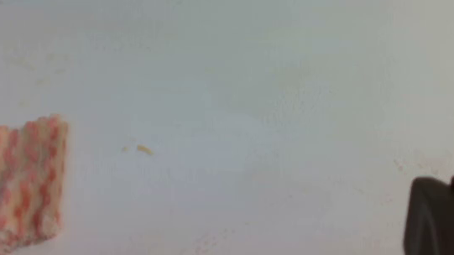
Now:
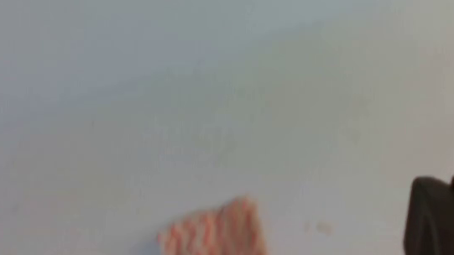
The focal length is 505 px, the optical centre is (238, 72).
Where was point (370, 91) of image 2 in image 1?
[198, 43]
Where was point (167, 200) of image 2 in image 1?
out of view
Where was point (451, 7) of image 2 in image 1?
out of view
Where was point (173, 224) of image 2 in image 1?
out of view
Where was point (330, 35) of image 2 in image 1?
[169, 3]
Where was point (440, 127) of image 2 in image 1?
[263, 72]
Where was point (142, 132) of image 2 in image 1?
out of view
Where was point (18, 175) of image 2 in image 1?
out of view
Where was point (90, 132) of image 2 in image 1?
out of view
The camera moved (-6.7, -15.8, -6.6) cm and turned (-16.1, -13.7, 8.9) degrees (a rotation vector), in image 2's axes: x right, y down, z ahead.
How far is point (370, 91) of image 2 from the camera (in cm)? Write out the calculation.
Match in image 1: (198, 43)
Lens distortion: small
Without the rotation = (198, 43) rotated by (16.1, 13.7, -8.9) degrees = (305, -109)
Shift in y = -109 − 91 = -200 px
Pixels from centre = -109 − 72 = -181 px
Depth = (focal length × move down − pixels from centre × move ahead) ÷ shift = (505 × (-15.8) − (-181) × (-6.6)) ÷ (-200) = (-7979 − 1194.6) ÷ (-200) = -9173.6 ÷ (-200) = 45.9 cm
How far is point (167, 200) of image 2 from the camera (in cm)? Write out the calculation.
Match in image 1: out of view, so can't triangulate
Estimated depth ≈ 45.7 cm
